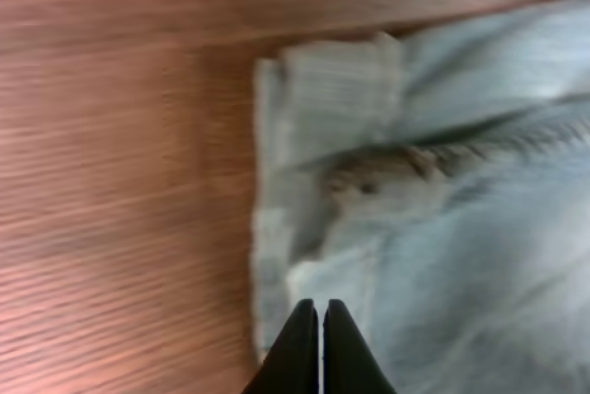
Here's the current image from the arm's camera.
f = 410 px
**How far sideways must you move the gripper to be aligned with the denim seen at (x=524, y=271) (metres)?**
right by 0.098

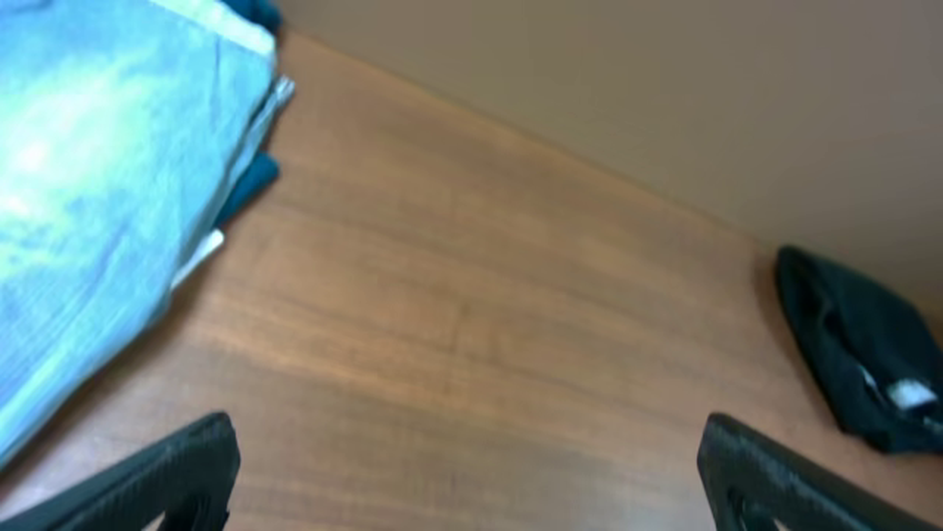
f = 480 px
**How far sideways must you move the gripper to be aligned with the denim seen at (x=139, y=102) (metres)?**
left by 0.250

